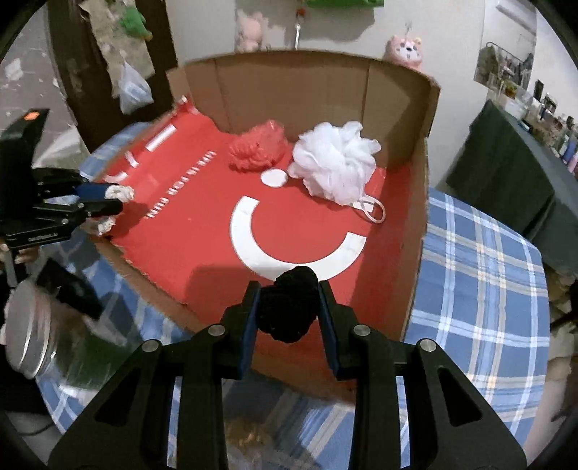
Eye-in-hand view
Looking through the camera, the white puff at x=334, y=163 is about 20.5 cm away.
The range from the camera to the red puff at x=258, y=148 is 24.1 cm.
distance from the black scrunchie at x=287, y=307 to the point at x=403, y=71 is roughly 24.0 cm
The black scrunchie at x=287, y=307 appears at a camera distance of 10.1 cm.
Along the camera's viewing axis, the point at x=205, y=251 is 20.6 cm out.
